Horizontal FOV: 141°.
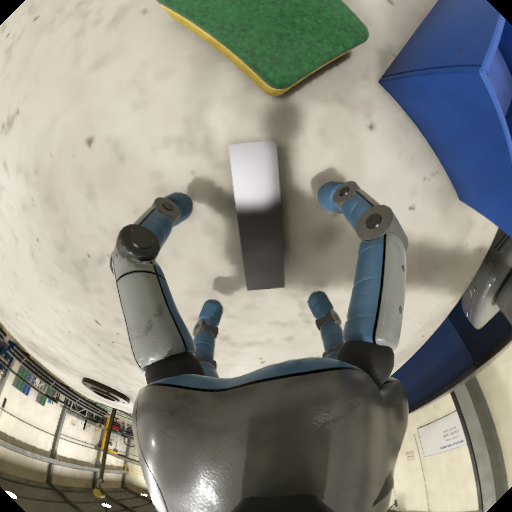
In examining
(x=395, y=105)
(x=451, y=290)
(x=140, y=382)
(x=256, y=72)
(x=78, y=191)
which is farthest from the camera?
(x=140, y=382)

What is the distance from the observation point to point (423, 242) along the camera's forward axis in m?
0.155

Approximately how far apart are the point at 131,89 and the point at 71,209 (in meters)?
0.112

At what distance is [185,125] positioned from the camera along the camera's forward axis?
0.103m

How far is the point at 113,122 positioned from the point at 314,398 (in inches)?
6.53

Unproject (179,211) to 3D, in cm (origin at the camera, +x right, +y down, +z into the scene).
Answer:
(-3.4, -2.0, 8.7)

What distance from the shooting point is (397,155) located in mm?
112

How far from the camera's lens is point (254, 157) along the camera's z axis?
11.4 centimetres

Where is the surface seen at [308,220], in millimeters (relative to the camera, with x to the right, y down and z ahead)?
(37, -25, 143)

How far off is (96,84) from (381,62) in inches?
7.42

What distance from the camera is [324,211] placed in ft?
0.455

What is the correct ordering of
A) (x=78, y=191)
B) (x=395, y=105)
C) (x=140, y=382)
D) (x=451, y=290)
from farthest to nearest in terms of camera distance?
1. (x=140, y=382)
2. (x=451, y=290)
3. (x=78, y=191)
4. (x=395, y=105)

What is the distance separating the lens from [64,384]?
4796mm

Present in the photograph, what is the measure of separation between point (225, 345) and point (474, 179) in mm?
295

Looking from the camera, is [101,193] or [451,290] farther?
[451,290]

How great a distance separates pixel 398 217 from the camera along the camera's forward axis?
0.461ft

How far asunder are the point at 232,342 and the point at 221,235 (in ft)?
0.472

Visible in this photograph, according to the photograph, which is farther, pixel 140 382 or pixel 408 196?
pixel 140 382

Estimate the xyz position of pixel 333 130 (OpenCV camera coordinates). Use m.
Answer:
(0.048, -0.078, 0.106)

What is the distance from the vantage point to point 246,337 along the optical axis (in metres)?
0.225

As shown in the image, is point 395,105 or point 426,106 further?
point 395,105

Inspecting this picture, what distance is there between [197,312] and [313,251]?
12.6 centimetres

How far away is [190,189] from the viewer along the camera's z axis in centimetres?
12.7
